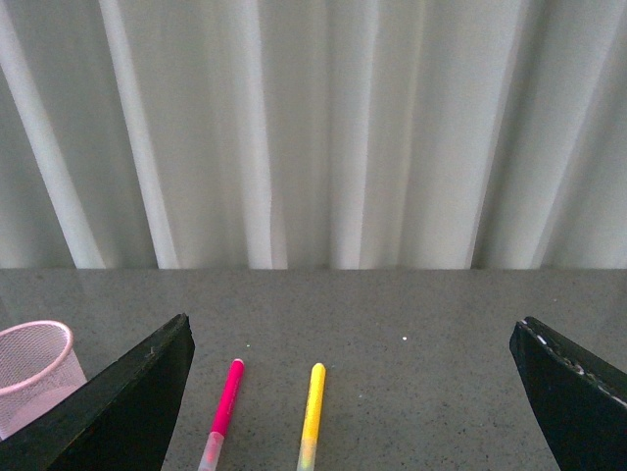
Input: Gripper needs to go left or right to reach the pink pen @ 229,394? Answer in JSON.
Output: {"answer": "left"}
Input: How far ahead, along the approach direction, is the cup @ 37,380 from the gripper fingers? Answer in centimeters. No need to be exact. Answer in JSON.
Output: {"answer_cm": 13}
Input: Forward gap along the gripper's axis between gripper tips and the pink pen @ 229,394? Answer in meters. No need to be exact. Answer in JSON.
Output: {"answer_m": 0.20}
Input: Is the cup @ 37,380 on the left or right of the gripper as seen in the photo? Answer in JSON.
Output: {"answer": "left"}
